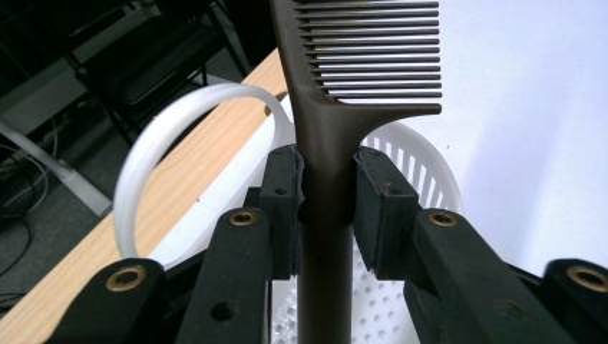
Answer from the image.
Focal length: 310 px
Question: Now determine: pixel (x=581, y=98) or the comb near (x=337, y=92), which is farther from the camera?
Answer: pixel (x=581, y=98)

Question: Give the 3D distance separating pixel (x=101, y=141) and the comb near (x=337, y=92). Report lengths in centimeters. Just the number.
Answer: 170.9

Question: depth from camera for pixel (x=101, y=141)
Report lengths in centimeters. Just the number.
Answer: 148.9

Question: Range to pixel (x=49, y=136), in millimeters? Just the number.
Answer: 1434

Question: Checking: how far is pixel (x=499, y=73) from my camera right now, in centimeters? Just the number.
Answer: 28.1

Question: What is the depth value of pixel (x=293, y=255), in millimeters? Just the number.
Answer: 85

